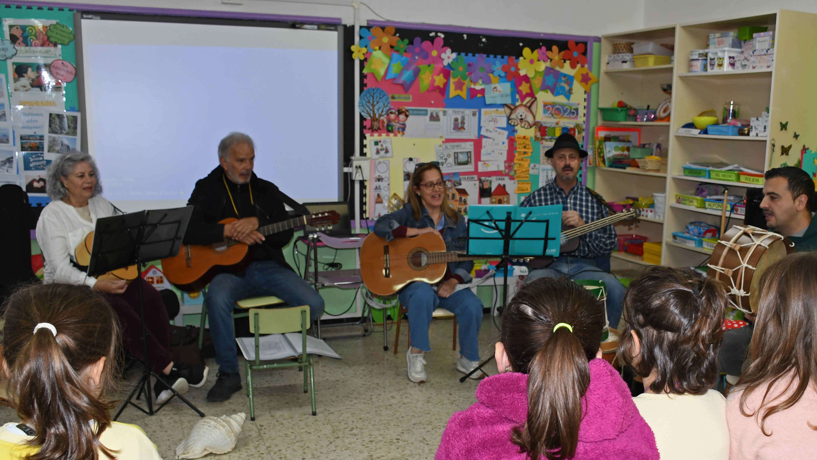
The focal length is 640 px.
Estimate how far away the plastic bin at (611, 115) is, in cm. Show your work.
Edge pixels: (598, 109), (627, 109)
True size ≈ 21.7 cm
Size in the image = 627 − 598 = 29 px
Distance = focal length × true size ÷ size in the image = 640 × 21.7 ÷ 29 = 478.9 cm
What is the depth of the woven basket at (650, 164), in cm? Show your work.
Edge pixels: (635, 161), (661, 162)
True size ≈ 18.1 cm
Size in the image = √((661 − 635)² + (162 − 161)²) = 26 px
Distance = focal length × true size ÷ size in the image = 640 × 18.1 ÷ 26 = 445.5 cm
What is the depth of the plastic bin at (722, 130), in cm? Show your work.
Edge pixels: (706, 129), (738, 130)
True size ≈ 19.9 cm
Size in the image = √((738 − 706)² + (130 − 129)²) = 32 px
Distance = focal length × true size ÷ size in the image = 640 × 19.9 ÷ 32 = 398.0 cm
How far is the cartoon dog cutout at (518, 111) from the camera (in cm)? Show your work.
Edge pixels: (504, 108), (536, 108)
True size ≈ 23.5 cm
Size in the image = 536 − 504 = 32 px
Distance = focal length × true size ÷ size in the image = 640 × 23.5 ÷ 32 = 470.0 cm
